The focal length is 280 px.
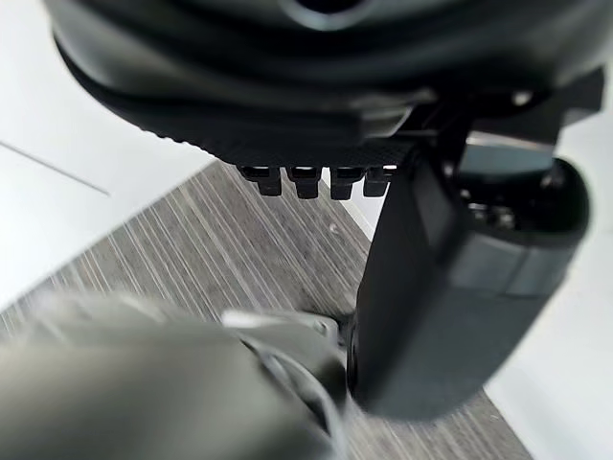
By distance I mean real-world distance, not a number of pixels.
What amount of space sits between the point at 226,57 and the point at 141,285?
71.8cm

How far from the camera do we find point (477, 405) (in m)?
0.526

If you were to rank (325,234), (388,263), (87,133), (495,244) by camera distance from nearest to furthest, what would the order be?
1. (495,244)
2. (388,263)
3. (87,133)
4. (325,234)

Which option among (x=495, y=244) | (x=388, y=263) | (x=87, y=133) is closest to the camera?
(x=495, y=244)

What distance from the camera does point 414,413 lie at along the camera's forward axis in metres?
0.072

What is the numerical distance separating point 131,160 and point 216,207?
0.585 ft

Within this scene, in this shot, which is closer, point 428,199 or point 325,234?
point 428,199

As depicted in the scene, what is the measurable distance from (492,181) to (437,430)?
2.053 ft

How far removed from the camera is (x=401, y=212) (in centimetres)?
5.7

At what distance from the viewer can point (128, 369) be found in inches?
3.34

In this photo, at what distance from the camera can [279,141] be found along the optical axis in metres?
0.061

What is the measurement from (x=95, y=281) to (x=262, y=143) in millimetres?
780

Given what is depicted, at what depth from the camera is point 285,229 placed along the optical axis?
0.620m

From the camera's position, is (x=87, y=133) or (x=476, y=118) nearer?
(x=476, y=118)

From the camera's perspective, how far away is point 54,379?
0.067 meters

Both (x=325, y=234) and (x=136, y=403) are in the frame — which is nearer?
(x=136, y=403)

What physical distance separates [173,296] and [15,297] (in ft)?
1.301

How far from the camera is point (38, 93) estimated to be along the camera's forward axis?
369 millimetres

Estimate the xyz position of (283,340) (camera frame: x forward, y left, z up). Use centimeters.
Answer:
(12.5, 1.5, -4.2)

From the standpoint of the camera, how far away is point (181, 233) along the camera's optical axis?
0.649m

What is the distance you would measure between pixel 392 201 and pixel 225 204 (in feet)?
2.081

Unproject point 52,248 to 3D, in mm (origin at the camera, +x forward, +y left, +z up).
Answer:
(608, 566, -9)

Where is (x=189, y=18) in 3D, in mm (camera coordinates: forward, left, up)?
(39, 18, 31)
